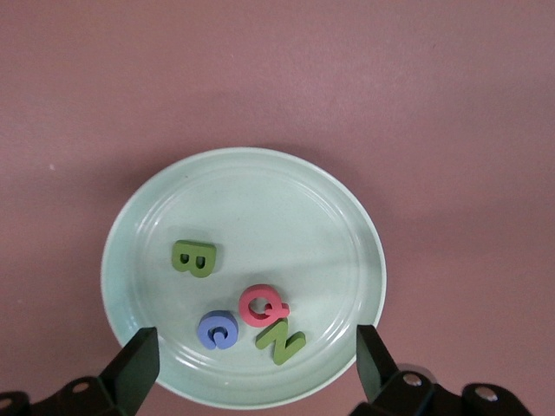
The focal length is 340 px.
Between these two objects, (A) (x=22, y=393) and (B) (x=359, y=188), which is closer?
(A) (x=22, y=393)

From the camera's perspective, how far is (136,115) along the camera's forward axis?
0.23m

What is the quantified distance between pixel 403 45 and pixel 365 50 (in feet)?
0.09

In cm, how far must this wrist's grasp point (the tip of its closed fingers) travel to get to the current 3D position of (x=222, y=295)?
10.0

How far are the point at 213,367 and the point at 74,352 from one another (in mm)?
114

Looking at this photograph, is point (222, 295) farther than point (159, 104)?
Yes

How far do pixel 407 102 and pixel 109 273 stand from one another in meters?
0.24

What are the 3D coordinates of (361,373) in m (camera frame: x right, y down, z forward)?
(0.034, 0.069, 0.140)

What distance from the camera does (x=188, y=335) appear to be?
0.26 meters

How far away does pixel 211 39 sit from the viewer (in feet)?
0.72

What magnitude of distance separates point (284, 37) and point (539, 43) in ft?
0.57

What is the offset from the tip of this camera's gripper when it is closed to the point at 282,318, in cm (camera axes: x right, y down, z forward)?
(1.3, 2.6, 9.8)

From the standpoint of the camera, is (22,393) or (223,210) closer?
(22,393)

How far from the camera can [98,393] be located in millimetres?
100

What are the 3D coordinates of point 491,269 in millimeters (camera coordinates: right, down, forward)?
(169, 48, 265)

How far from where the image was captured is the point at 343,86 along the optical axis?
230 mm

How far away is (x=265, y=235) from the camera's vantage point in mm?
248

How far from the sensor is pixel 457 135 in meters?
0.24

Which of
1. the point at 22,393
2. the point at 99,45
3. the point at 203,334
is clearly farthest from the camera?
the point at 203,334

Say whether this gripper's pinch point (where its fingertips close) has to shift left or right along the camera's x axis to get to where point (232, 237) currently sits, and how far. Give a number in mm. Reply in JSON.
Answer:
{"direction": "left", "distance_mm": 23}

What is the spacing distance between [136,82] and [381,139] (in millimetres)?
174

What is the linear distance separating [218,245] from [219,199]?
0.115ft

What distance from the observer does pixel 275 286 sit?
0.26m

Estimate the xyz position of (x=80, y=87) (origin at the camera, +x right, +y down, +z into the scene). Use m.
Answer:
(-0.134, -0.082, 0.224)

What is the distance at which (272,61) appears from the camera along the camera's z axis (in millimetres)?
225

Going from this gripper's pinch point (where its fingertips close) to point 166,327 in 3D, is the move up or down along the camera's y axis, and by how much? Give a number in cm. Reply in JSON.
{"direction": "down", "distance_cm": 3.2}

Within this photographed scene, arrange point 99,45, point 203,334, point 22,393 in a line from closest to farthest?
point 22,393, point 99,45, point 203,334
